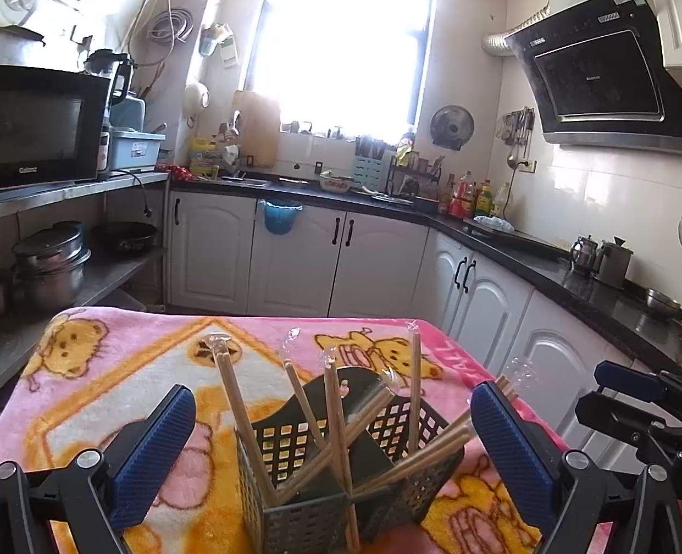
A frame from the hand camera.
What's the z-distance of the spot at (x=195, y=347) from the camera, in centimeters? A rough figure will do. Close to 51 centimeters.
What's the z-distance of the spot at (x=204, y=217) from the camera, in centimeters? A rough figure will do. Close to 147 centimeters.
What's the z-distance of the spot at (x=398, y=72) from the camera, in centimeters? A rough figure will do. Close to 195 centimeters.
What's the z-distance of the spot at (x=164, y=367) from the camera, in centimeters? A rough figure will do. Close to 44 centimeters.
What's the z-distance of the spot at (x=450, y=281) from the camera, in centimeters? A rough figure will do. Close to 135 centimeters.
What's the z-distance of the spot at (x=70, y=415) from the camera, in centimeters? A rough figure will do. Close to 29 centimeters.
